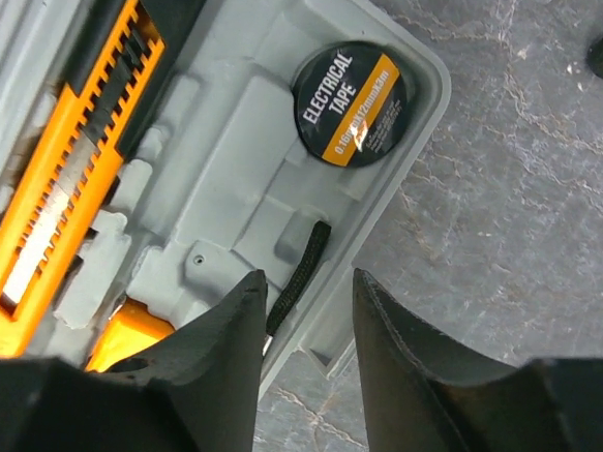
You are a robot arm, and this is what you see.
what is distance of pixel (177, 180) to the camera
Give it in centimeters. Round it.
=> 16 centimeters
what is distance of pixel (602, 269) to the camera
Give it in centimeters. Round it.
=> 24 centimeters
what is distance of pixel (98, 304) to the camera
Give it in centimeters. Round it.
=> 16 centimeters
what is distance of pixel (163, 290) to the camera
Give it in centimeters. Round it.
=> 17 centimeters
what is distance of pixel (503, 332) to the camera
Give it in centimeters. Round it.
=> 24 centimeters
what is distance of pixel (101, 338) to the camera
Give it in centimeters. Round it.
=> 16 centimeters
